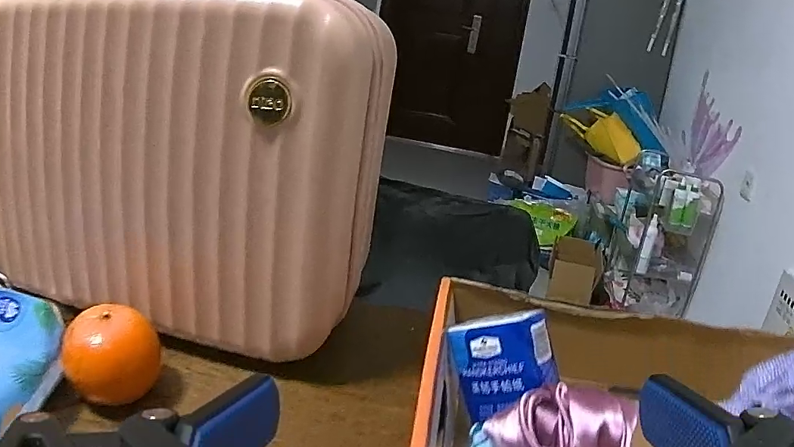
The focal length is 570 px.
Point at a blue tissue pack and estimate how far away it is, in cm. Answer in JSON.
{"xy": [503, 358], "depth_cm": 30.2}
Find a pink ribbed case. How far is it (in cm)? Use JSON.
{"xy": [133, 181], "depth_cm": 30.4}
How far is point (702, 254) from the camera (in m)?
1.922
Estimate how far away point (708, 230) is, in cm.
187.8
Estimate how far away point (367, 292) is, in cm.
116.5
